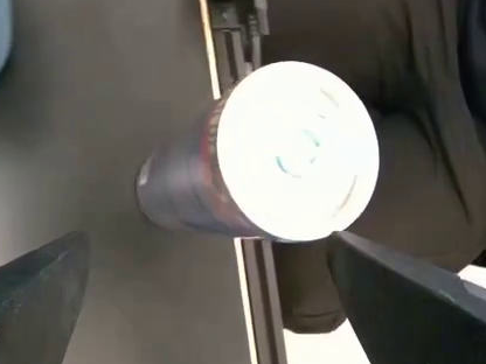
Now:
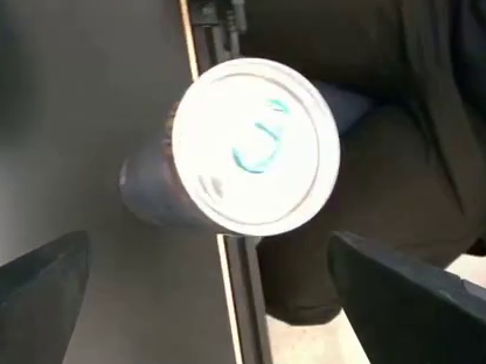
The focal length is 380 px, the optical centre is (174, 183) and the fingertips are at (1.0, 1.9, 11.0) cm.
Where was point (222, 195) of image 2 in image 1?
[260, 197]
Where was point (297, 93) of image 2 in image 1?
[337, 100]
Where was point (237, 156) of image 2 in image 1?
[279, 160]
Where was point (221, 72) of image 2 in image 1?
[266, 76]
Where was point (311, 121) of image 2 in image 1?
[351, 128]
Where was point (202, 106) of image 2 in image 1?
[247, 109]
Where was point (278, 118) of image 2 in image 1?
[319, 124]
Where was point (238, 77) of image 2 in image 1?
[283, 81]
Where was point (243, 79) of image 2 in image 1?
[287, 84]
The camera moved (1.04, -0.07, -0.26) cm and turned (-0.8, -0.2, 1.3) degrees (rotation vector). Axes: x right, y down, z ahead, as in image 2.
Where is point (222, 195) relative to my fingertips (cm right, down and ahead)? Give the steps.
Match in image 1: (260, 197)
Lens distortion: small
With the camera's turn undone = (260, 197) rotated by (0.8, 0.2, -1.3) degrees = (262, 190)
Parallax in x = 262 - 222 = 40 px
Pixels from centre = 262 - 174 = 88 px
Depth = (focal length * move right - pixels from centre * move ahead) / parallax = (380 * 1.04 - 88 * (-0.26)) / 40 = (395.2 - (-22.88)) / 40 = 418.08 / 40 = 10.5 cm
Right of the camera = (x - centre x) * depth / focal length = (222 - 174) * 10.5 / 380 = 1.3 cm
Down from the camera = (y - centre y) * depth / focal length = (195 - 183) * 10.5 / 380 = 0.3 cm
From the fingertips = (right, down, depth) - fingertips = (1.3, 0.3, 10.5) - (1.0, 1.9, 11.0) = (0.3, -1.6, -0.5) cm
Would the fingertips close on that exact spot? maybe
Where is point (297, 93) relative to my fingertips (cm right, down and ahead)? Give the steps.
Match in image 1: (337, 100)
Lens distortion: small
With the camera's turn undone = (337, 100) rotated by (0.8, 0.2, -1.3) degrees = (337, 91)
Parallax in x = 337 - 297 = 40 px
Pixels from centre = 337 - 174 = 163 px
Depth = (focal length * move right - pixels from centre * move ahead) / parallax = (380 * 1.04 - 163 * (-0.26)) / 40 = (395.2 - (-42.38)) / 40 = 437.58 / 40 = 10.9 cm
Right of the camera = (x - centre x) * depth / focal length = (297 - 174) * 10.9 / 380 = 3.5 cm
Down from the camera = (y - centre y) * depth / focal length = (93 - 183) * 10.9 / 380 = -2.6 cm
From the fingertips = (right, down, depth) - fingertips = (3.5, -2.6, 10.9) - (1.0, 1.9, 11.0) = (2.5, -4.5, -0.1) cm
Would the fingertips close on that exact spot? no
